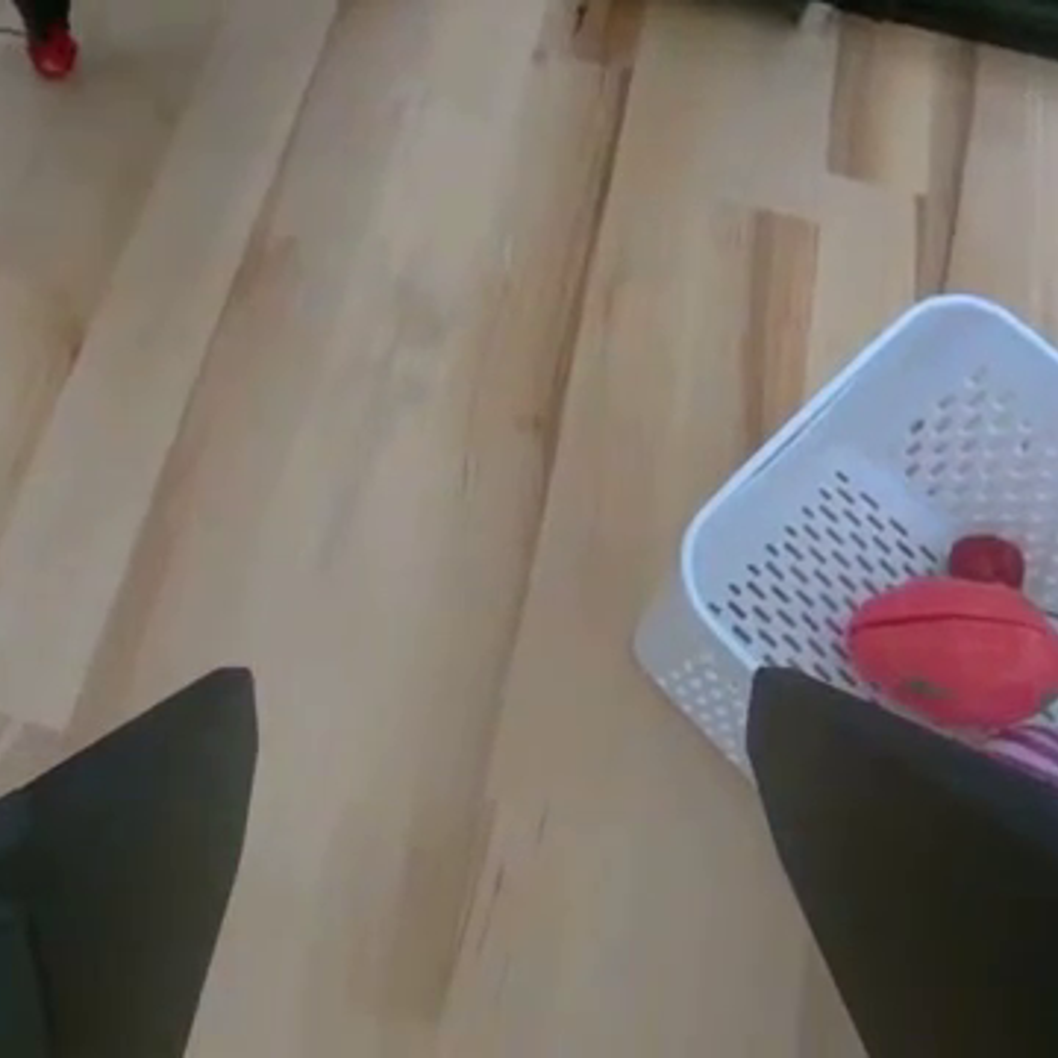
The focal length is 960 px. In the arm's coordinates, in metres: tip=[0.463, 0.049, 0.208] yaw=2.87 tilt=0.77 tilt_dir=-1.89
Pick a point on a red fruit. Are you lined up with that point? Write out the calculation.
Red fruit: pixel (953, 645)
Going straight down, the gripper lands at: (429, 857)
Gap right in the picture ≈ 0.162 m
Gap up in the picture ≈ 0.060 m
Picture right, in the arm's axes = (cos(yaw), sin(yaw)) = (cos(2.87), sin(2.87)) = (-0.963, 0.268)
Picture up, in the arm's axes = (-sin(yaw), cos(yaw)) = (-0.268, -0.963)
Move = gap right * picture right + gap up * picture up = 0.162 * (-0.963, 0.268) + 0.060 * (-0.268, -0.963) = (-0.172, -0.014) m
Target = tip + move = (0.463, 0.049) + (-0.172, -0.014) = (0.291, 0.035) m
Distance to move = sqrt((-0.172)^2 + (-0.014)^2) = 0.173 m
Lined up (within 0.02 m)? 0.173 >= 0.02, so no
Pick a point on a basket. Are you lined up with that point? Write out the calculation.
Basket: pixel (959, 439)
Going straight down, the gripper lands at: (429, 857)
Gap right in the picture ≈ 0.183 m
Gap up in the picture ≈ 0.136 m
Picture right, in the arm's axes = (cos(yaw), sin(yaw)) = (cos(2.87), sin(2.87)) = (-0.963, 0.268)
Picture up, in the arm's axes = (-sin(yaw), cos(yaw)) = (-0.268, -0.963)
Move = gap right * picture right + gap up * picture up = 0.183 * (-0.963, 0.268) + 0.136 * (-0.268, -0.963) = (-0.213, -0.082) m
Target = tip + move = (0.463, 0.049) + (-0.213, -0.082) = (0.250, -0.033) m
Distance to move = sqrt((-0.213)^2 + (-0.082)^2) = 0.228 m
Lined up (within 0.02 m)? 0.228 >= 0.02, so no
